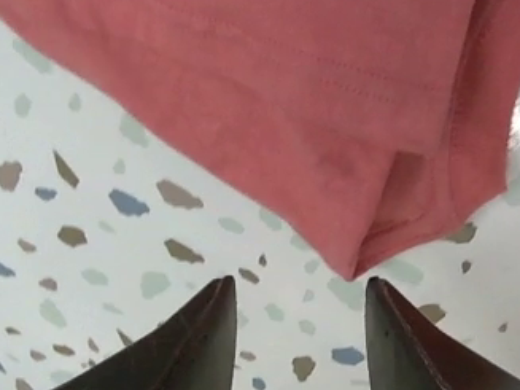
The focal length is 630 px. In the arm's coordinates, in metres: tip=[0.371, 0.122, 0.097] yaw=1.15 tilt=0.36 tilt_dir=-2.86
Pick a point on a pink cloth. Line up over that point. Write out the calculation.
Pink cloth: pixel (318, 2)
Spot straight below the gripper: (350, 157)
Offset right in the image ≈ -0.012 m
Offset up in the image ≈ 0.048 m
Image right, in the arm's axes = (cos(yaw), sin(yaw)) = (cos(1.15), sin(1.15)) = (0.408, 0.913)
Image up, in the arm's axes = (-sin(yaw), cos(yaw)) = (-0.913, 0.408)
Move = offset right · image right + offset up · image up = -0.012 · (0.408, 0.913) + 0.048 · (-0.913, 0.408) = (-0.049, 0.009) m
Goal = tip + move = (0.371, 0.122) + (-0.049, 0.009) = (0.322, 0.131) m
Length of the move = √((-0.049)² + 0.009²) = 0.050 m
Already lined up (within 0.02 m)? 0.050 ≥ 0.02, so no
